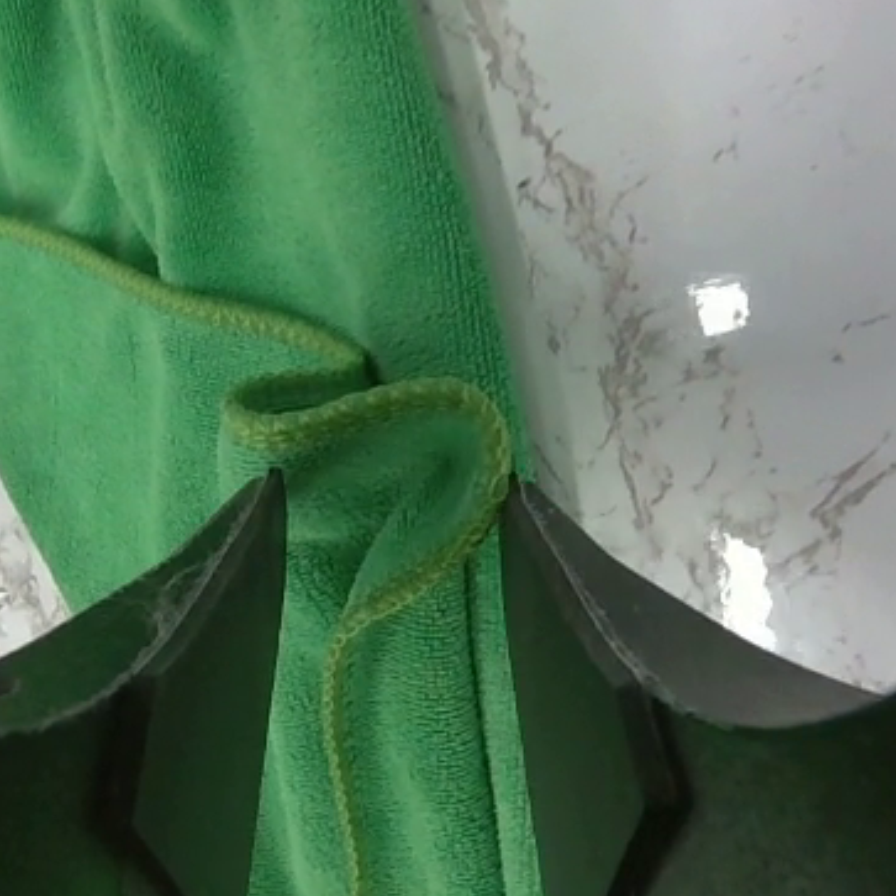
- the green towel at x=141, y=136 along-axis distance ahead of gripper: 85mm.
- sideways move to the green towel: Left by 51mm.
